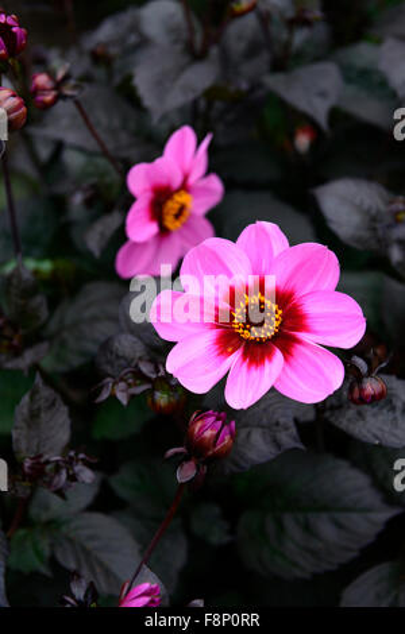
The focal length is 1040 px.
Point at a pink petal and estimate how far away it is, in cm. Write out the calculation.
Position in the image: (330, 319)
Edges: (292, 308), (365, 329)
Size in the image = √((365 - 292)² + (329 - 308)²) = 76 px
Actual size ≈ 3.2 cm
Depth = focal length · actual size / size in the image = 1040 · 3.2 / 76 = 43.8 cm
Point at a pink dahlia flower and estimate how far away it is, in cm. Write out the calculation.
Position in the image: (277, 331)
Edges: (153, 314), (363, 323)
Size in the image = √((363 - 153)² + (323 - 314)²) = 210 px
Actual size ≈ 9.1 cm
Depth = focal length · actual size / size in the image = 1040 · 9.1 / 210 = 45.1 cm
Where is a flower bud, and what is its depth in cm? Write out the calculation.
Position in the image: (209, 436)
Edges: (189, 453), (234, 421)
Size in the image = √((234 - 189)² + (453 - 421)²) = 55 px
Actual size ≈ 2.2 cm
Depth = focal length · actual size / size in the image = 1040 · 2.2 / 55 = 41.6 cm
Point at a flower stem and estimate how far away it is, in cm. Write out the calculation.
Position in the image: (158, 533)
Edges: (127, 591), (184, 484)
Size in the image = √((184 - 127)² + (591 - 484)²) = 121 px
Actual size ≈ 5.2 cm
Depth = focal length · actual size / size in the image = 1040 · 5.2 / 121 = 44.7 cm
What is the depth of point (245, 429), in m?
0.481
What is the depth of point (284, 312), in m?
0.461
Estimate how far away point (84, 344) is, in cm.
58.9
